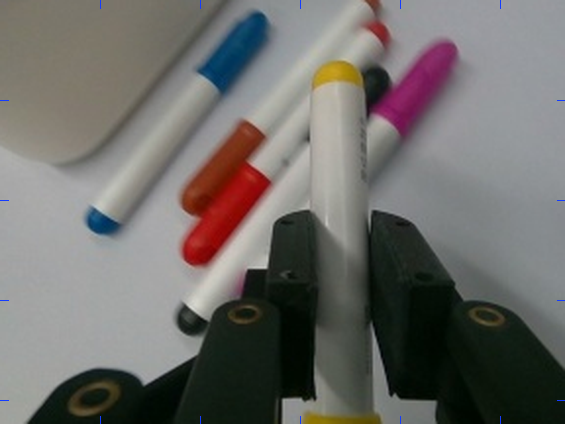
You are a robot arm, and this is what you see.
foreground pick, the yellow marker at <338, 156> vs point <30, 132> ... yellow marker at <338, 156>
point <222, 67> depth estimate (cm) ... 21.3
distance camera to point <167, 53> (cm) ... 22.7
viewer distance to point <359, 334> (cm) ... 8.8
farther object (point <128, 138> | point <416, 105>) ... point <128, 138>
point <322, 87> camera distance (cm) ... 11.3
